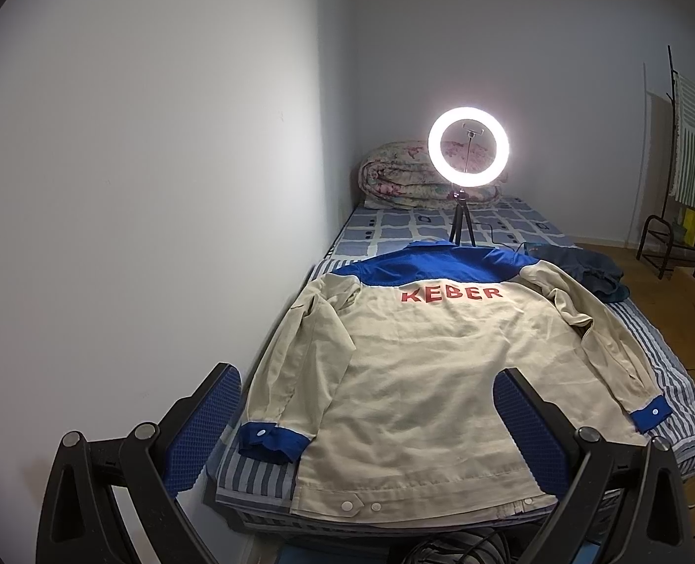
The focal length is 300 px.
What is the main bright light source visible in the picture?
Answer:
A glowing ring light
Quick one: pixel column 535, row 75 nearer the lens than the jacket @ column 413, row 365?
Answer:
no
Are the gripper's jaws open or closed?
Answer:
The gripper is open, with a wide gap between its two jaws.
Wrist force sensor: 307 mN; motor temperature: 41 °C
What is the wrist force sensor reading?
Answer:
307 mN
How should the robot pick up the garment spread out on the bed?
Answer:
Pinch a fold of the fabric gently and lift it slowly so it doesn't snag or drag on anything.
How far does pixel column 375, row 420 lie from the point of view of this shot in centimeters?
Answer:
43.0 centimeters
